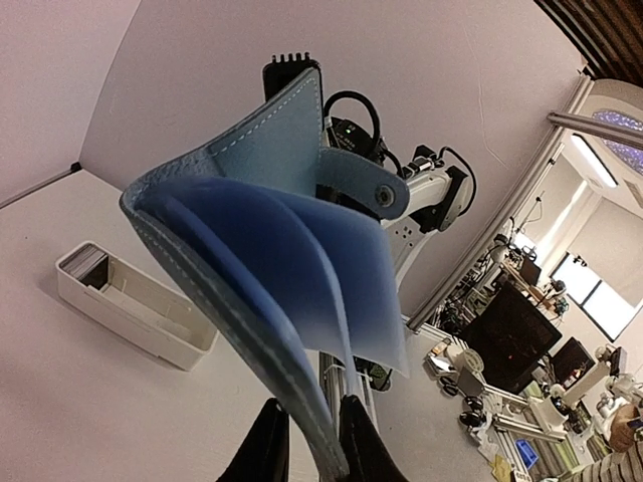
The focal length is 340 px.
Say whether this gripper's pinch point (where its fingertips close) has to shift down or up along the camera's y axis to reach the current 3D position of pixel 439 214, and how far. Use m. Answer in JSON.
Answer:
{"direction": "up", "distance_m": 0.085}

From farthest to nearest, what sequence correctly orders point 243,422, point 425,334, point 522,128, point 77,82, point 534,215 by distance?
point 534,215 → point 425,334 → point 522,128 → point 77,82 → point 243,422

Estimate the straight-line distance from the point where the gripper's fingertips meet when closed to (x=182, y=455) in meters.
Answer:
0.380

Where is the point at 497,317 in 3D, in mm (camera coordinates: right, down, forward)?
(1110, 494, 1811)

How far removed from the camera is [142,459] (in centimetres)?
31.6

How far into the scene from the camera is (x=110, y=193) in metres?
0.728

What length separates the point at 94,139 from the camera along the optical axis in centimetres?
74.5

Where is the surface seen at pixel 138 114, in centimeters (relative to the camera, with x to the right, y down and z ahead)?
(-42.2, -29.2, 72.5)

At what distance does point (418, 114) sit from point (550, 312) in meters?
2.431

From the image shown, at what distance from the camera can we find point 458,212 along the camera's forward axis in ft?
1.658

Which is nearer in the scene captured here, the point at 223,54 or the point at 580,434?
the point at 223,54

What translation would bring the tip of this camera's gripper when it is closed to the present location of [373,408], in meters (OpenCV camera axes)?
(0.118, 0.280, 0.505)

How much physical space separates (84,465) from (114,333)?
8.45 inches

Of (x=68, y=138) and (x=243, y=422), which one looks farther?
(x=68, y=138)

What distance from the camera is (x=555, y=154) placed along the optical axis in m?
0.766

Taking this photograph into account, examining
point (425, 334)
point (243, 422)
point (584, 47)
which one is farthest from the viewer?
point (584, 47)

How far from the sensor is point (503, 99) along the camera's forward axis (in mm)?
701

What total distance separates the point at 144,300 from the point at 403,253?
44.9 centimetres

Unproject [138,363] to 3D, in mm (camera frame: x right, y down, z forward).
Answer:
(-252, 185, 431)

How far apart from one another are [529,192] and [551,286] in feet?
7.216

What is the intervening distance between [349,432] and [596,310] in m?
5.673

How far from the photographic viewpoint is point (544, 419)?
31.62 inches

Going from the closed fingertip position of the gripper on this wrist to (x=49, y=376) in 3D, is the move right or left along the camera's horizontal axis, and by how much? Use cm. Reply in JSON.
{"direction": "left", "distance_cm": 33.6}

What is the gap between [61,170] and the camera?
69.5 centimetres

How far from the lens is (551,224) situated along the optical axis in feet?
14.350

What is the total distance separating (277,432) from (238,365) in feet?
1.667

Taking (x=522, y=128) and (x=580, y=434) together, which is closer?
(x=522, y=128)
